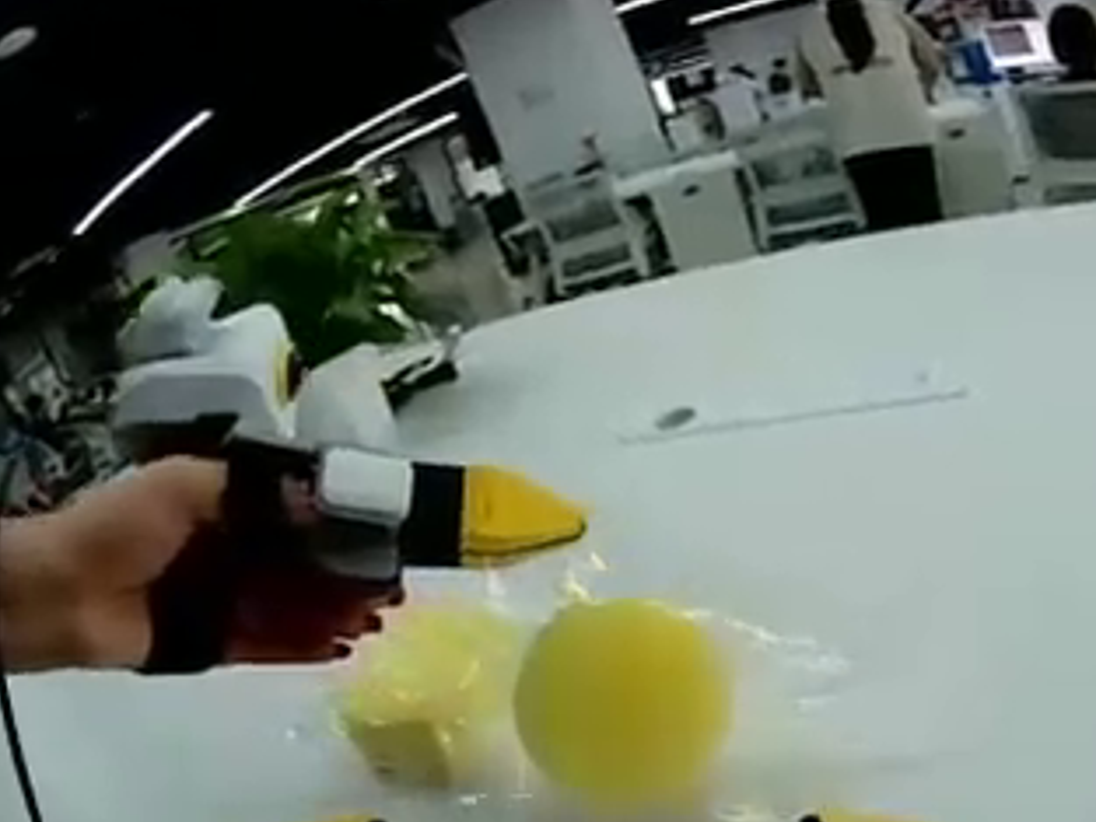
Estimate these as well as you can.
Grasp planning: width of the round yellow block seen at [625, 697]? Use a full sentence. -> To fit around the round yellow block seen at [625, 697], the fingers should spread 0.080 meters.
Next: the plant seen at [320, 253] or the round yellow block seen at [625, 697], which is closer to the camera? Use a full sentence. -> Between the round yellow block seen at [625, 697] and the plant seen at [320, 253], the nearer to the camera turns out to be the round yellow block.
